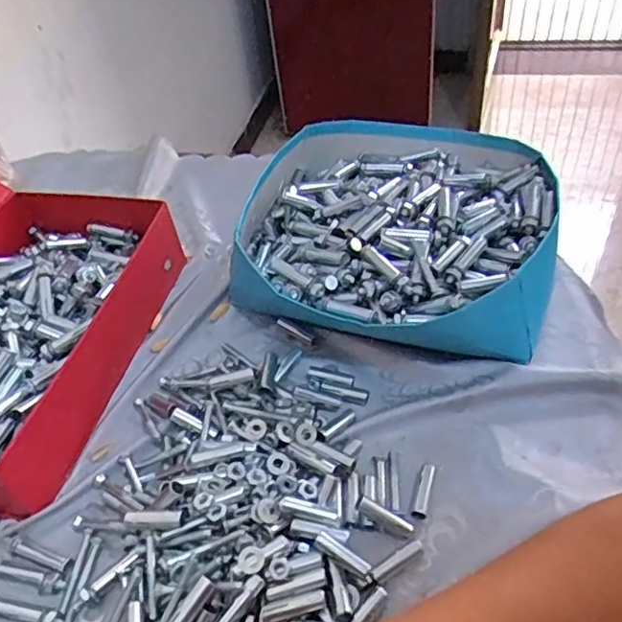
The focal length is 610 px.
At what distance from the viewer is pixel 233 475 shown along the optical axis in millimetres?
432

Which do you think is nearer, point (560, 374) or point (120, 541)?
point (120, 541)

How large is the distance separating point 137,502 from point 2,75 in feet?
2.93

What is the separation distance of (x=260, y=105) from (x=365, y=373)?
1.93 metres

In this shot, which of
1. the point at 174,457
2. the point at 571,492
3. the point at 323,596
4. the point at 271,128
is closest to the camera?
the point at 323,596

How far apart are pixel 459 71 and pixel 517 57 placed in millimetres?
245

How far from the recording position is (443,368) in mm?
511

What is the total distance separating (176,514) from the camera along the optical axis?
1.313 feet

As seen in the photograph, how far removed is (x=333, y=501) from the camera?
436 mm

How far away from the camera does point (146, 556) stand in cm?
40.3

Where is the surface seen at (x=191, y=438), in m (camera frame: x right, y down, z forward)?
(-0.094, 0.100, 0.477)

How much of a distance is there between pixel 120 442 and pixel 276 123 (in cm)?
197.3

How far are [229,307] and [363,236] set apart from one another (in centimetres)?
15.6

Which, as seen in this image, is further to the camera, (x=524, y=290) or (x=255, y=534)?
(x=524, y=290)

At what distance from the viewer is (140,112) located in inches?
54.67

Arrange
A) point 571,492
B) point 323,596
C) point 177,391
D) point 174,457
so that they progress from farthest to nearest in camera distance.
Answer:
point 177,391 > point 174,457 > point 571,492 > point 323,596

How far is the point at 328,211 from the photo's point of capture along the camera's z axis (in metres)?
0.56

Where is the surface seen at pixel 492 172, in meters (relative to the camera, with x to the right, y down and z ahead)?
(0.179, -0.137, 0.602)

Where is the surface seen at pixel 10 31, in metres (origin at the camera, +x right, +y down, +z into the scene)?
(-0.514, -0.478, 1.037)

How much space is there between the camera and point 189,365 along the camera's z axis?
0.55 meters

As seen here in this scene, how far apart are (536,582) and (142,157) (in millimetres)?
654

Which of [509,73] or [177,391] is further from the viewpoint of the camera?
[509,73]

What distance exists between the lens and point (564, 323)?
21.45 inches
